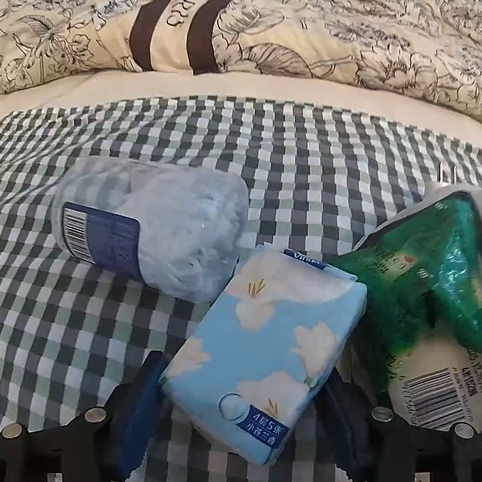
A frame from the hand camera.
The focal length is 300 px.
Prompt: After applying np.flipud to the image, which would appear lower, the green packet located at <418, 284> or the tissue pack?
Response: the green packet

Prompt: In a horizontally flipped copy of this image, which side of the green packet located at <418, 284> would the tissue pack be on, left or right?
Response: right

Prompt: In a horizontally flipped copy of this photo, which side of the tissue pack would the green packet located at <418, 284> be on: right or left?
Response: left

